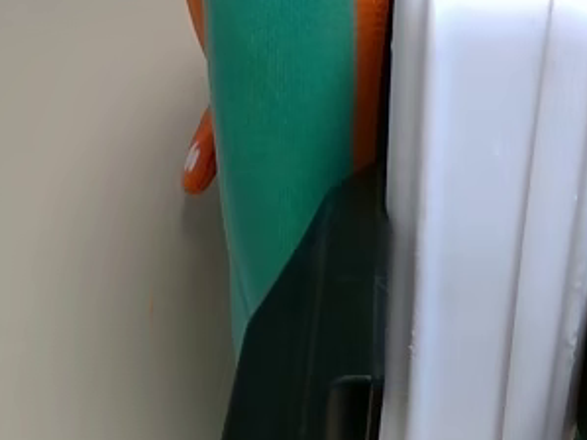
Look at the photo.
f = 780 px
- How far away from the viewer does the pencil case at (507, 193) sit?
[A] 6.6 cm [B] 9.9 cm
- B
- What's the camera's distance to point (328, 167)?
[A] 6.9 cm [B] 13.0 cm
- B
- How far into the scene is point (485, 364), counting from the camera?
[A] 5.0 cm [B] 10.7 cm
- B
